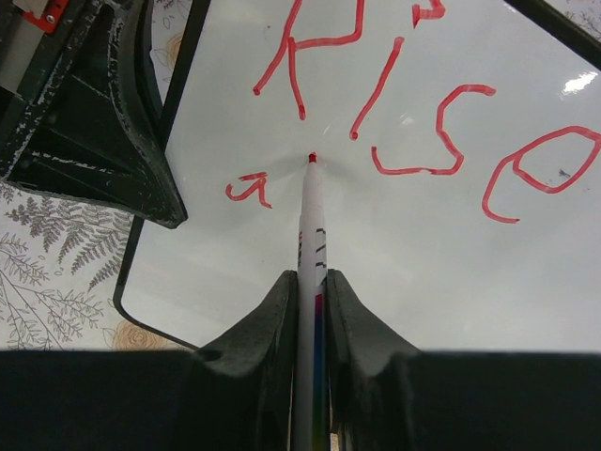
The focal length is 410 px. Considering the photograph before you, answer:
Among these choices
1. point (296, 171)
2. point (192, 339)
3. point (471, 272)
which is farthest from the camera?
point (192, 339)

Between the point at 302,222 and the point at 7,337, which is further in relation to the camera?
the point at 7,337

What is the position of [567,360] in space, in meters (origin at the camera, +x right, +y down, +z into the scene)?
(0.022, 0.011, 0.033)

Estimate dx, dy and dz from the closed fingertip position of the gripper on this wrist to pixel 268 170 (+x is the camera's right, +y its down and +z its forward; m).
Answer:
(-0.019, -0.045, 0.036)

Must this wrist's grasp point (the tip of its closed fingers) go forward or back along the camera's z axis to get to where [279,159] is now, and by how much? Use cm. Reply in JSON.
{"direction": "forward", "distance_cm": 3.1}

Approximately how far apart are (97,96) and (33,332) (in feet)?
0.802

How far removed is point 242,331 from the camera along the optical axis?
9.0 centimetres

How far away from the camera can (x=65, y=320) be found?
0.317m

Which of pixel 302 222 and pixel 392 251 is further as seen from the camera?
pixel 392 251

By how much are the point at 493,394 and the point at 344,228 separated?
0.558ft

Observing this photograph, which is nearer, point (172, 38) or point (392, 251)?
point (392, 251)

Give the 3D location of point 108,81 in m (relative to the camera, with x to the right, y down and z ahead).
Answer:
(-0.066, -0.049, 0.141)

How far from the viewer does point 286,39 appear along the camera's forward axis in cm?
14.5

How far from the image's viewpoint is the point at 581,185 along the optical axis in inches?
6.37

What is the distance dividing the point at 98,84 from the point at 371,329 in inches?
4.93

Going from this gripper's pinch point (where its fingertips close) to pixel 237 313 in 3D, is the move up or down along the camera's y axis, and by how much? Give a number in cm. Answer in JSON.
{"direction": "down", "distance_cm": 3.8}

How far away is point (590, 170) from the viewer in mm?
157

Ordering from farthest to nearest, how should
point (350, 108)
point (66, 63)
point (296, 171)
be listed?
point (296, 171) > point (350, 108) > point (66, 63)

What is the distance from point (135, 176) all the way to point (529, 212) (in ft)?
0.579

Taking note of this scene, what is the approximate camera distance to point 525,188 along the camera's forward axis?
0.548 feet

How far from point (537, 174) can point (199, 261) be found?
0.588 feet

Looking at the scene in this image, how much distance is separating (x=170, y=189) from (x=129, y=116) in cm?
4.8

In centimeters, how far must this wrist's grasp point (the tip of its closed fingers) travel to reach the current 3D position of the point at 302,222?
2.1

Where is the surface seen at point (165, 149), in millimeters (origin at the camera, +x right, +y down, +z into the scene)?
(-61, -35, 188)

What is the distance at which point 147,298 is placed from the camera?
0.278 m

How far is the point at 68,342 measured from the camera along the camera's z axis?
31.7cm

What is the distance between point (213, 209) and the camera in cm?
20.8
